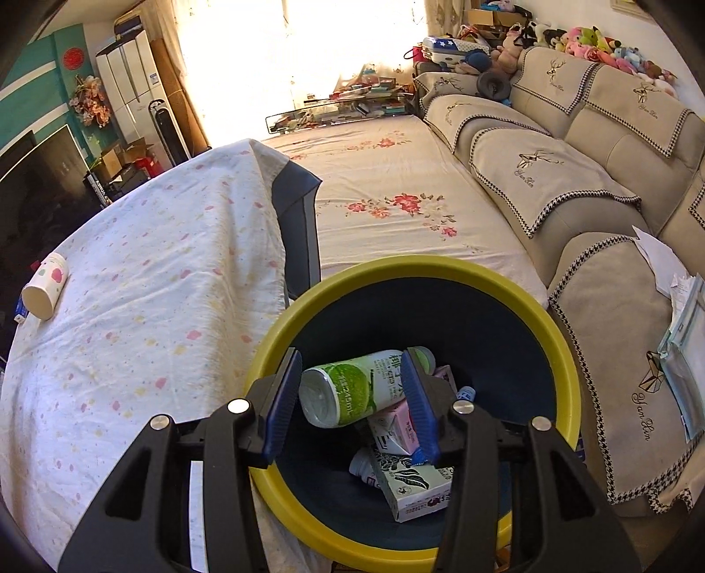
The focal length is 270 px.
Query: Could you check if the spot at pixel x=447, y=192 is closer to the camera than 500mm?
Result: no
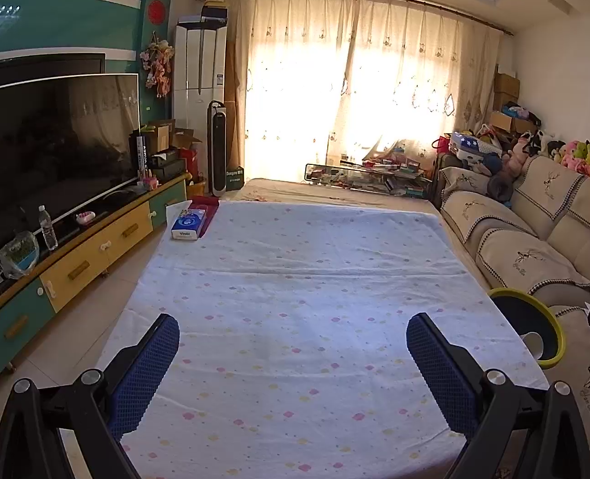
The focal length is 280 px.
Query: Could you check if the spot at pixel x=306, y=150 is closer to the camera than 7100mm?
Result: yes
